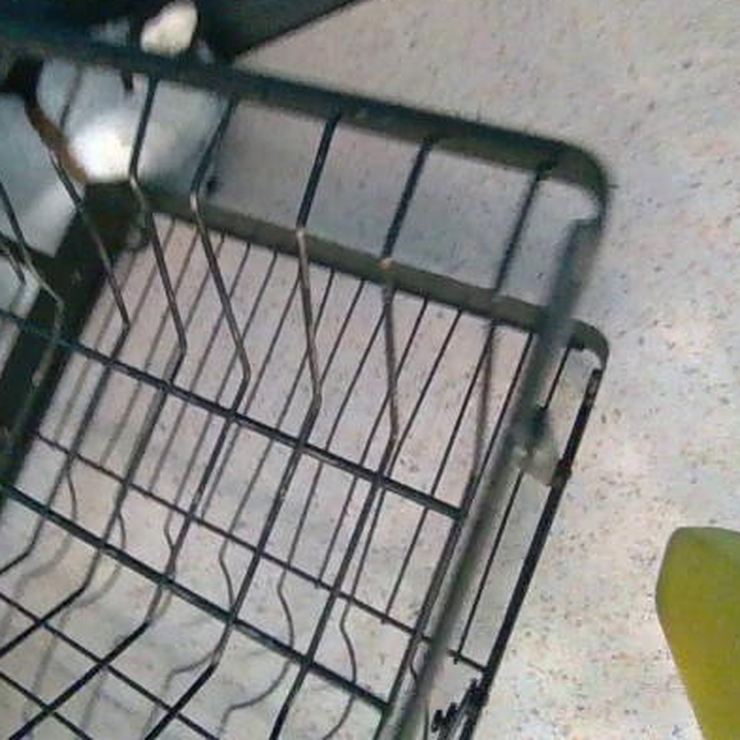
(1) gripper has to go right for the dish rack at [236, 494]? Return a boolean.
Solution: False
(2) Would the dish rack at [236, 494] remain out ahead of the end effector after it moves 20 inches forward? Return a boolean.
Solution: False
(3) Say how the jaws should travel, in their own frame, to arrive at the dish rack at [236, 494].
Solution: Left 1.1 inches, down 8.1 inches, forward 9.7 inches
